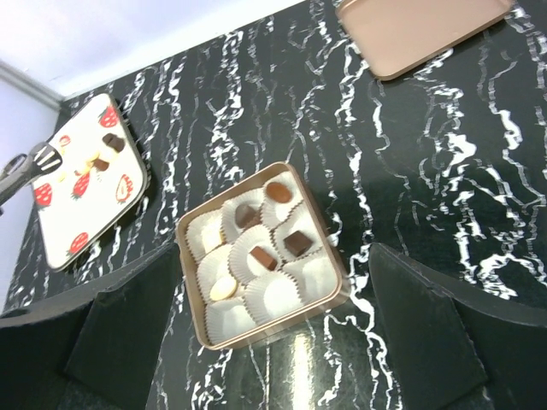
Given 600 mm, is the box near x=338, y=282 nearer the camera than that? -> yes
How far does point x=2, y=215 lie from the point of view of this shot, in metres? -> 0.712 m
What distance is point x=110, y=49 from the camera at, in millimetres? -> 726 mm
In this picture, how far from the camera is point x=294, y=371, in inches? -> 15.3 in
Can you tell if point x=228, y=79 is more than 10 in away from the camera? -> yes
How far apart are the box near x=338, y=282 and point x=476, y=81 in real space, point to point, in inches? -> 12.0 in
